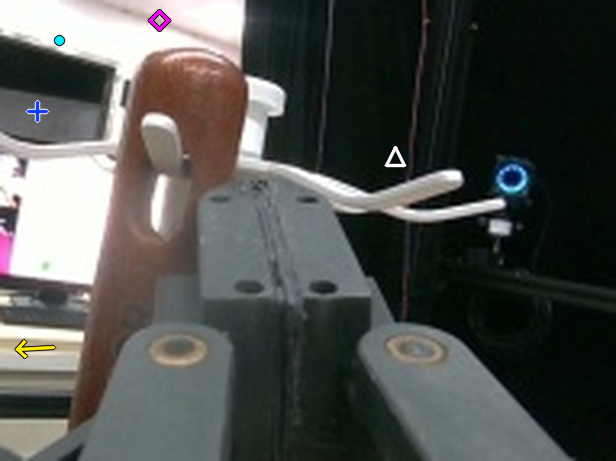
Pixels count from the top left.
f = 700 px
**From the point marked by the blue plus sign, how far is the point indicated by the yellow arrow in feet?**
~11.4 feet

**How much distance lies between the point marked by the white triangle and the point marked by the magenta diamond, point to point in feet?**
Somewhere around 12.1 feet.

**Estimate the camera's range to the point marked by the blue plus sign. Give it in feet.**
Approximately 14.3 feet.

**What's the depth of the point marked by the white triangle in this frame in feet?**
Looks like 4.7 feet.

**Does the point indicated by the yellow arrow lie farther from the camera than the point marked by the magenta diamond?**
No.

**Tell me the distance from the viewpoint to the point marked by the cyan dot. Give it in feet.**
It's about 13.8 feet away.

